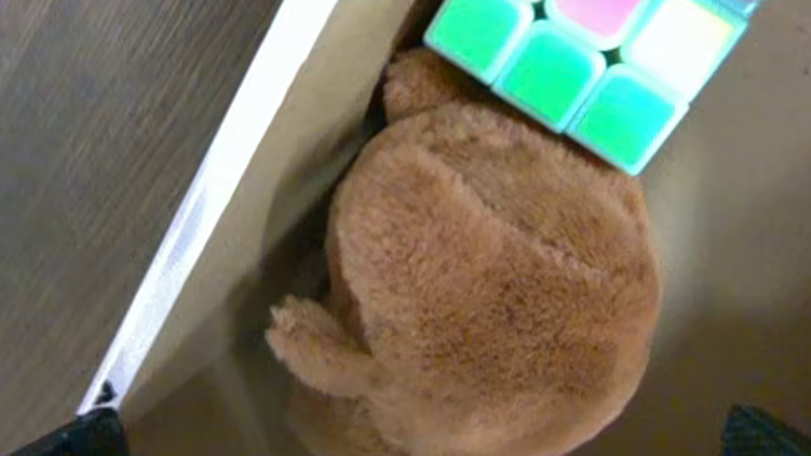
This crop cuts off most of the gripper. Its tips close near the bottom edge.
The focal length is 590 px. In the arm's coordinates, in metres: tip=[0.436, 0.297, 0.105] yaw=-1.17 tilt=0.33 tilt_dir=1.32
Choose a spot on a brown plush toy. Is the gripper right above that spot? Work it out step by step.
Brown plush toy: pixel (463, 360)
Where the gripper would land: (442, 368)
Error right in the picture ≈ 0.004 m
Error up in the picture ≈ 0.003 m
Picture right, in the arm's axes = (cos(yaw), sin(yaw)) = (cos(-1.17), sin(-1.17)) = (0.390, -0.921)
Picture up, in the arm's axes = (-sin(yaw), cos(yaw)) = (0.921, 0.390)
Move = error right × picture right + error up × picture up = 0.004 × (0.390, -0.921) + 0.003 × (0.921, 0.390) = (0.004, -0.003) m
Target = tip + move = (0.436, 0.297) + (0.004, -0.003) = (0.440, 0.294) m
Distance to move = √(0.004² + (-0.003)²) = 0.005 m
Lined up (within 0.02 m)? 0.005 < 0.02, so yes
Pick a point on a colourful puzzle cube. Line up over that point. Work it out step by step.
Colourful puzzle cube: pixel (561, 8)
Where the gripper would land: (442, 368)
Error right in the picture ≈ 0.019 m
Error up in the picture ≈ 0.072 m
Picture right, in the arm's axes = (cos(yaw), sin(yaw)) = (cos(-1.17), sin(-1.17)) = (0.390, -0.921)
Picture up, in the arm's axes = (-sin(yaw), cos(yaw)) = (0.921, 0.390)
Move = error right × picture right + error up × picture up = 0.019 × (0.390, -0.921) + 0.072 × (0.921, 0.390) = (0.074, 0.011) m
Target = tip + move = (0.436, 0.297) + (0.074, 0.011) = (0.510, 0.308) m
Distance to move = √(0.074² + 0.011²) = 0.075 m
Lined up before the move (within 0.02 m)? 0.075 ≥ 0.02, so no
